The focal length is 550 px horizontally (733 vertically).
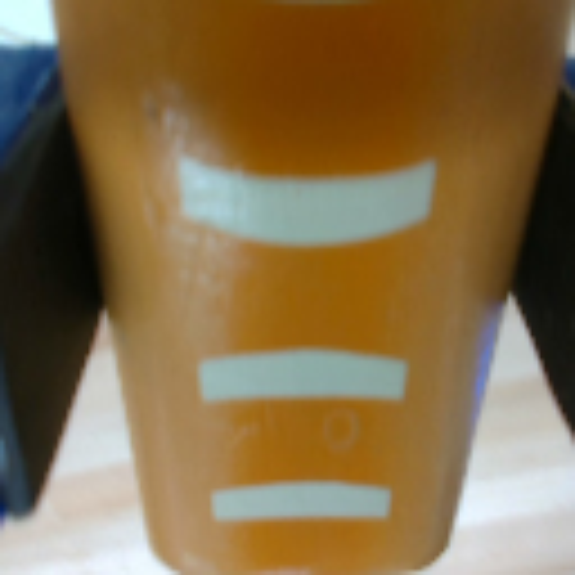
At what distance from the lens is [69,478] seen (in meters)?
0.390

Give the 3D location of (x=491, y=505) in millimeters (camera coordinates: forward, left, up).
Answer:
(399, -145, -117)

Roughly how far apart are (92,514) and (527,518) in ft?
1.041

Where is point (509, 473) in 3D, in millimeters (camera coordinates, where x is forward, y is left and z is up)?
(381, -151, -96)

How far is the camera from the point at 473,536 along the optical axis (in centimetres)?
41.9

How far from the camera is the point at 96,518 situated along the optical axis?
1.355 feet

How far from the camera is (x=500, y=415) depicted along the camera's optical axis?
0.352 metres

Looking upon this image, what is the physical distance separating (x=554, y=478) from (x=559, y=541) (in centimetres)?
6.2

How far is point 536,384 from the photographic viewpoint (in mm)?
338

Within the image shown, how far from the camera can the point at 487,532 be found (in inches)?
16.35

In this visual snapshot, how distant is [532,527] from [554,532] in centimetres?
1.7

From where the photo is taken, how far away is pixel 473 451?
37.0 centimetres

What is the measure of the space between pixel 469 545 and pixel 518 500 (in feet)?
0.169

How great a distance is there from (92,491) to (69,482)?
16mm

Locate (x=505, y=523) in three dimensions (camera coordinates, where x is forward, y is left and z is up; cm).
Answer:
(41.0, -15.9, -13.0)

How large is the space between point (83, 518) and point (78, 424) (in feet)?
0.271

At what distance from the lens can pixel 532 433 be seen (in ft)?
1.180

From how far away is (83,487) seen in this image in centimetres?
39.4
